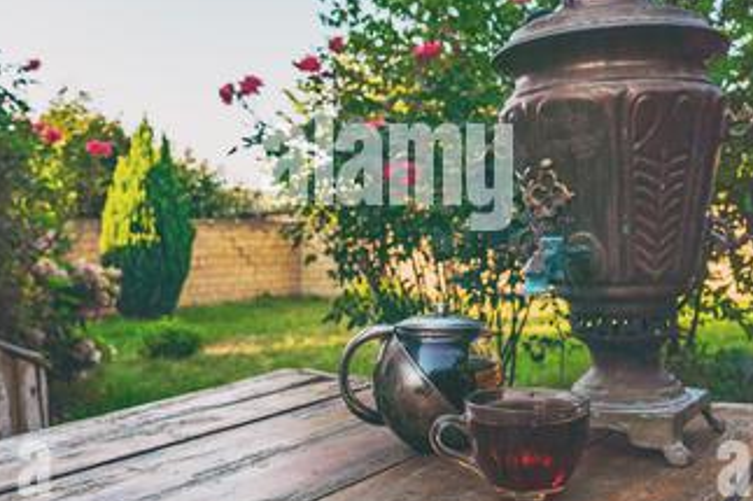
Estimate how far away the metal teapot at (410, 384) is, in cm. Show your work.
Endpoints: (338, 381), (502, 381)
True span ≈ 24.4 cm
Apparent span = 502 - 338 = 164 px
Focal length ≈ 760 px
Depth = focal length * true span / apparent span = 760 * 24.4 / 164 = 113.1 cm
